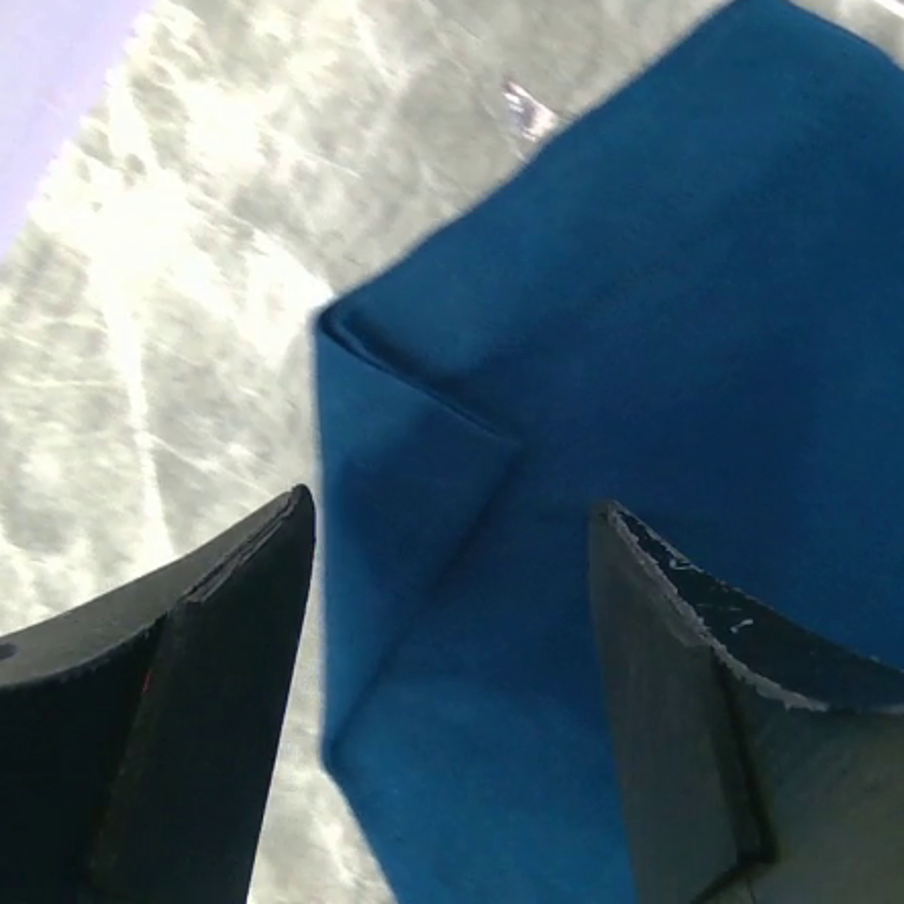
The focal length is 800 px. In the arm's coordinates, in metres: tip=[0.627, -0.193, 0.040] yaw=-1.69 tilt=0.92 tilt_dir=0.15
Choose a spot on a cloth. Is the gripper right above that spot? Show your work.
Cloth: at (762, 313)
Going straight down, the gripper lands at: (476, 506)
Error right in the picture ~ 0.055 m
Error up in the picture ~ 0.038 m
Picture right, in the arm's axes = (cos(yaw), sin(yaw)) = (cos(-1.69), sin(-1.69)) = (-0.119, -0.993)
Picture up, in the arm's axes = (-sin(yaw), cos(yaw)) = (0.993, -0.119)
Move = error right * picture right + error up * picture up = 0.055 * (-0.119, -0.993) + 0.038 * (0.993, -0.119) = (0.031, -0.059) m
New position = tip + move = (0.627, -0.193) + (0.031, -0.059) = (0.658, -0.252) m
Length of the move = sqrt(0.031**2 + (-0.059)**2) = 0.067 m
Lined up (within 0.02 m)? 0.067 >= 0.02, so no
